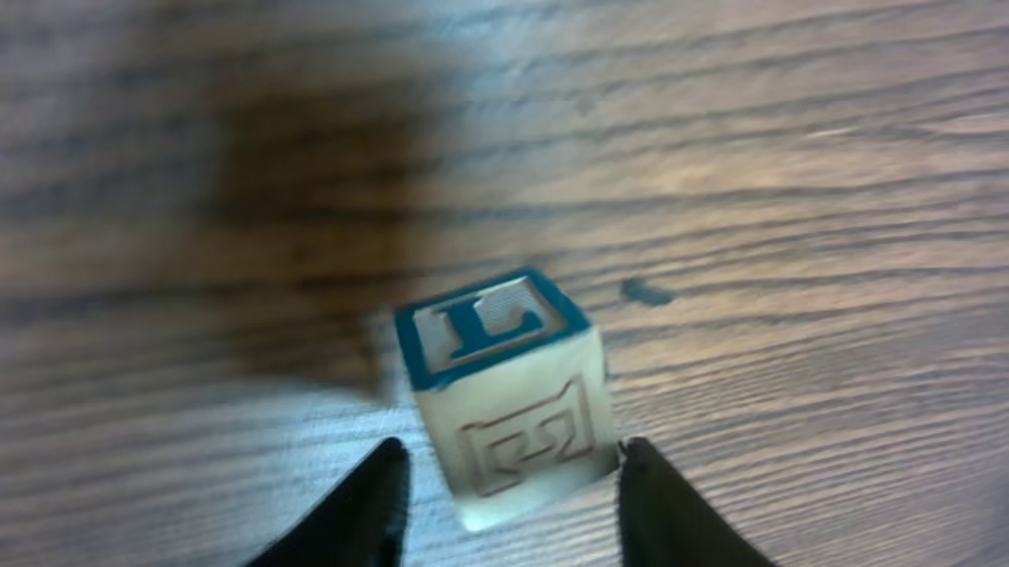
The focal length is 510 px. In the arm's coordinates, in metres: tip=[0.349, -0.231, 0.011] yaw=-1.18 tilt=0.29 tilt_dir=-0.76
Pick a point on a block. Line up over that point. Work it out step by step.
Block: at (498, 339)
Where the gripper would land: (500, 465)
Offset right in the picture ~ -0.001 m
Offset up in the picture ~ 0.029 m
Picture right, in the arm's axes = (cos(yaw), sin(yaw)) = (cos(-1.18), sin(-1.18)) = (0.381, -0.925)
Picture up, in the arm's axes = (-sin(yaw), cos(yaw)) = (0.925, 0.381)
Move = offset right * picture right + offset up * picture up = -0.001 * (0.381, -0.925) + 0.029 * (0.925, 0.381) = (0.026, 0.012) m
Goal = tip + move = (0.349, -0.231) + (0.026, 0.012) = (0.375, -0.219) m
Length of the move = sqrt(0.026**2 + 0.012**2) = 0.029 m
Already lined up (within 0.02 m)? 0.029 >= 0.02, so no
